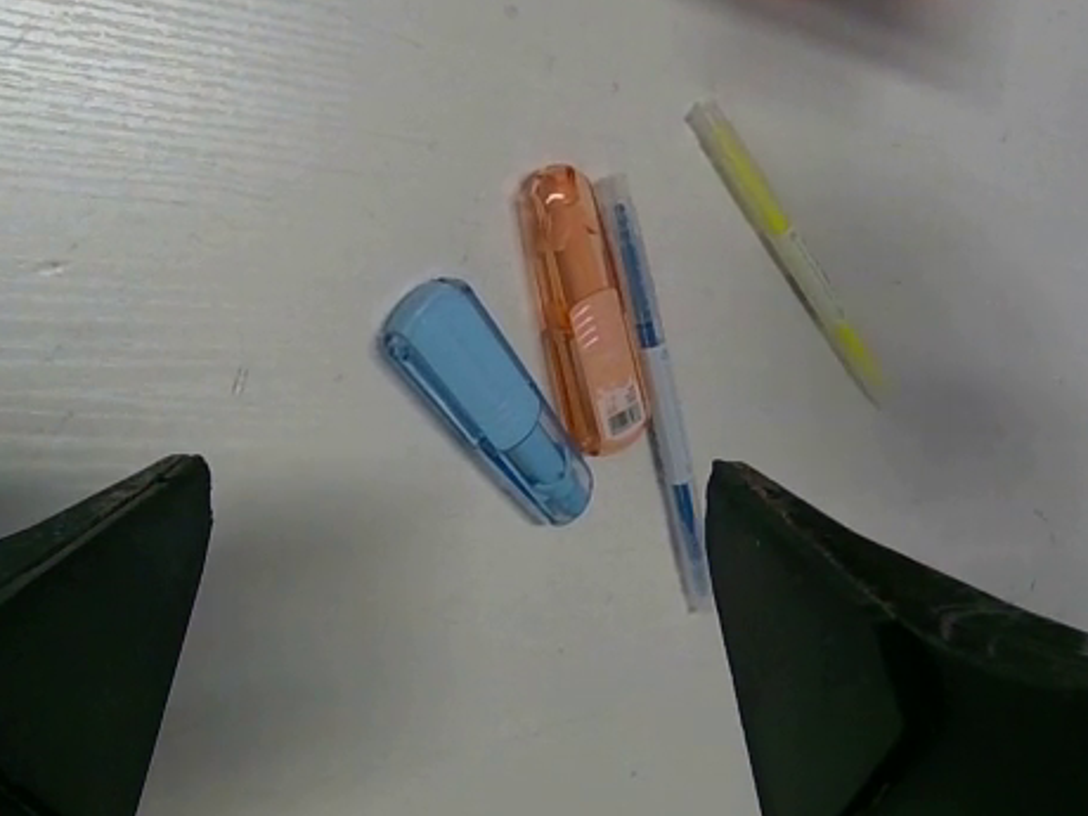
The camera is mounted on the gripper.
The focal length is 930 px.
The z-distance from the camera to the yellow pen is 0.30 metres.
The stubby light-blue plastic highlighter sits 0.24 metres from the camera.
